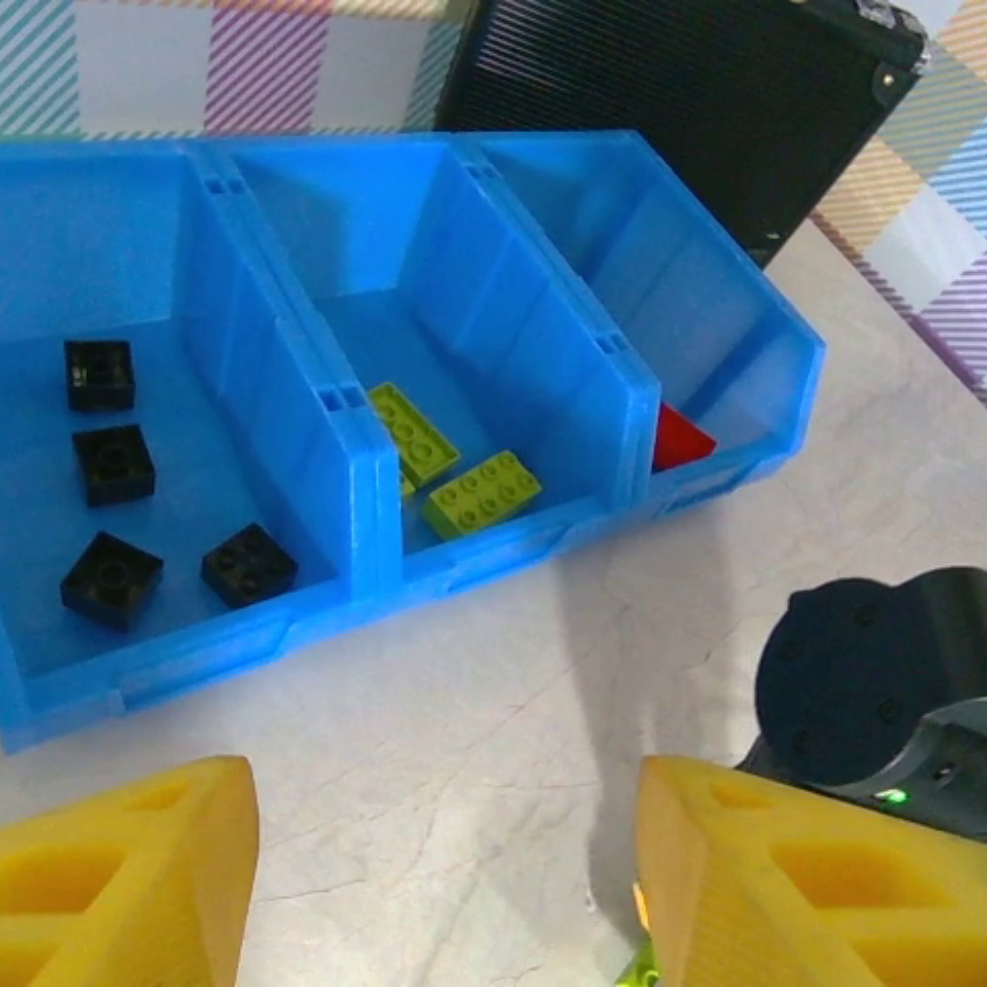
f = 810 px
Exercise: find the lateral displacement from the fingertips to the blue tray near (539, 286).
Answer:
2.1 inches right
I want to know the distance between the gripper fingertips and the green brick near (494, 492).
Answer:
about 14.1 inches
Tell me how much farther the gripper must advance to line up with the blue tray near (539, 286).
Answer:
about 14.3 inches
